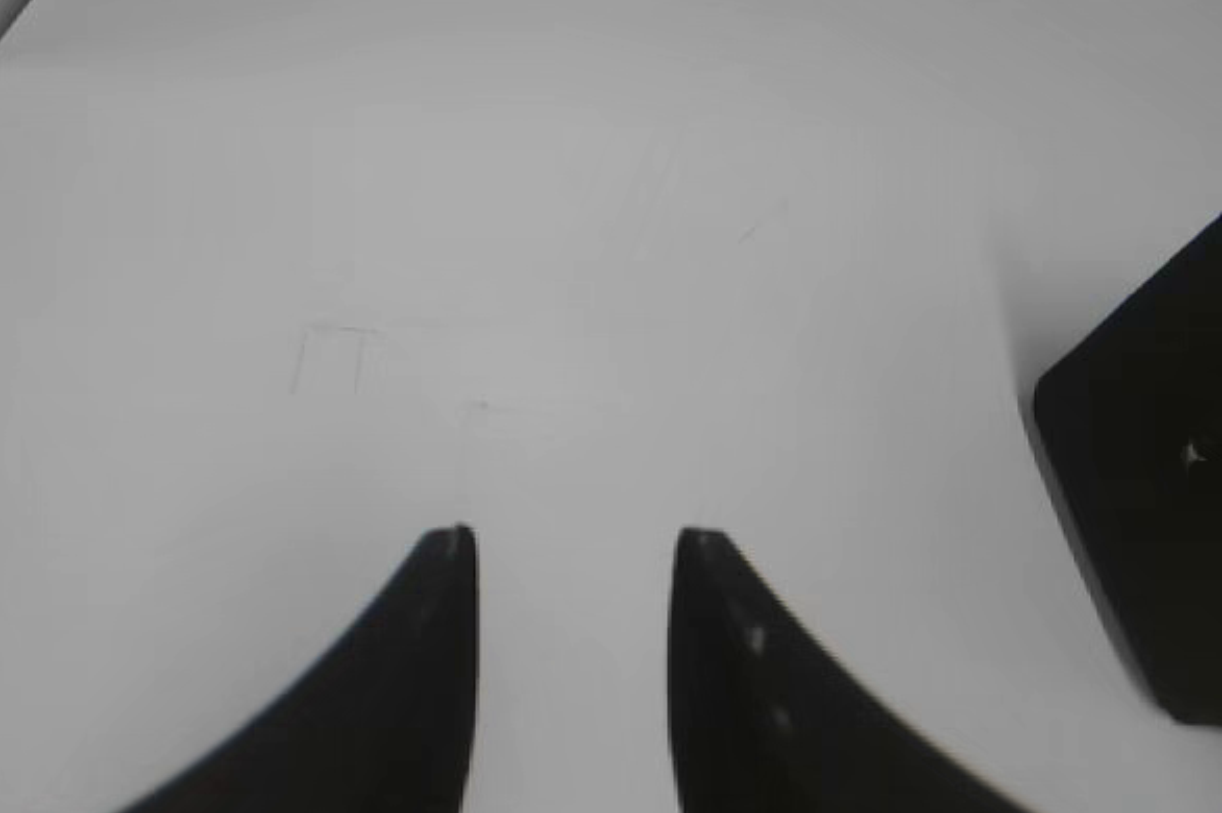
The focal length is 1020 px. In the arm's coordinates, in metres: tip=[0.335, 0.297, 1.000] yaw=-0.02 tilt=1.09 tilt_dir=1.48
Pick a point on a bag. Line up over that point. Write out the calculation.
Bag: at (1147, 488)
Spot straight below the gripper: below the image
Gap right in the image ≈ 0.203 m
Gap up in the image ≈ 0.127 m
Image right, in the arm's axes = (cos(yaw), sin(yaw)) = (cos(-0.02), sin(-0.02)) = (1.000, -0.020)
Image up, in the arm's axes = (-sin(yaw), cos(yaw)) = (0.020, 1.000)
Move = gap right · image right + gap up · image up = 0.203 · (1.000, -0.020) + 0.127 · (0.020, 1.000) = (0.206, 0.123) m
Target = tip + move = (0.335, 0.297) + (0.206, 0.123) = (0.541, 0.420) m
Length of the move = √(0.206² + 0.123²) = 0.240 m
Lined up before the move (within 0.02 m)? 0.240 ≥ 0.02, so no
